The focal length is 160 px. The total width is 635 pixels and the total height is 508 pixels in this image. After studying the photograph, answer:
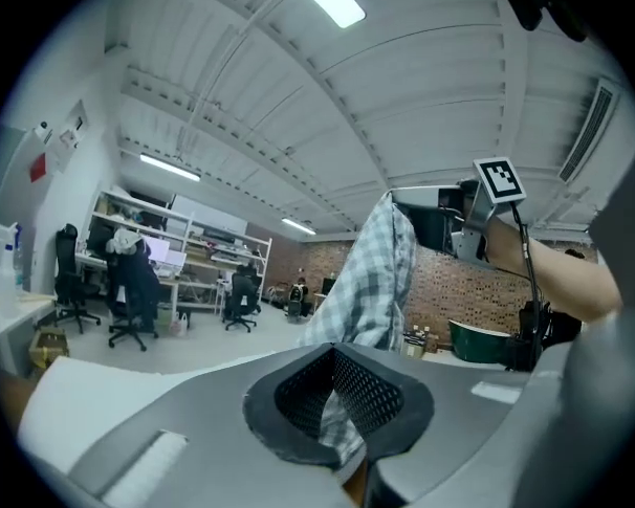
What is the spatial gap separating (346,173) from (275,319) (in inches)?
136.56

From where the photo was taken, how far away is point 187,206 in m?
4.406

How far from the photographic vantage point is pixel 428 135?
1365mm

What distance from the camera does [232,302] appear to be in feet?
7.871

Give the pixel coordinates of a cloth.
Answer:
(342, 436)

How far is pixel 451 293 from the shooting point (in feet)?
8.597

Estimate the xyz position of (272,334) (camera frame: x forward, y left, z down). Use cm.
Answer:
(265.0, 83.2, 147.9)

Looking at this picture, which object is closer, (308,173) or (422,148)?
(422,148)

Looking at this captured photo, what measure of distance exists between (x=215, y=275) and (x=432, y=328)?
197.51 inches

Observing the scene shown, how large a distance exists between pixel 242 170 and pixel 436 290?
4668 mm

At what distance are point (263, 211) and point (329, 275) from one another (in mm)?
2655

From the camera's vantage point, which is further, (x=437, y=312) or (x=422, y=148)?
(x=437, y=312)

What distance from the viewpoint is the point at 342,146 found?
190.4cm

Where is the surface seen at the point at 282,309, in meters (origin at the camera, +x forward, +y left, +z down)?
(4.802, 1.131, 1.768)

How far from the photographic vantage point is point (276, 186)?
3216 millimetres

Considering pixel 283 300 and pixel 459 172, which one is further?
pixel 283 300

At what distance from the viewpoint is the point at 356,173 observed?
2.386 metres

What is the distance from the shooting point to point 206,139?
1.936m
